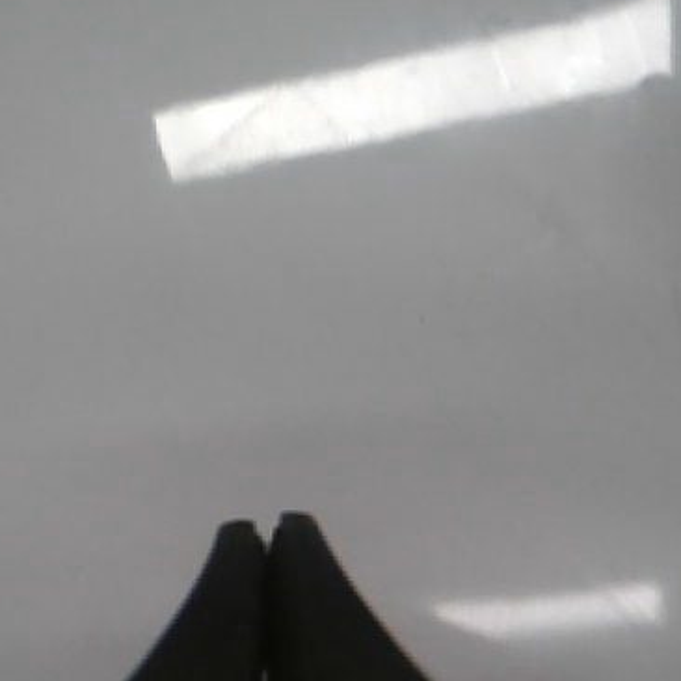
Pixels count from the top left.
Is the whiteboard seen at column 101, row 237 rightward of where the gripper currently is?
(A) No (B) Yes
A
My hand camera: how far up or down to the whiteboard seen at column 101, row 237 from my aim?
0.5 cm up
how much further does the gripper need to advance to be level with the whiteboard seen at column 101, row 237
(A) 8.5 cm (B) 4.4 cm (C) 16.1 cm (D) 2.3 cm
C
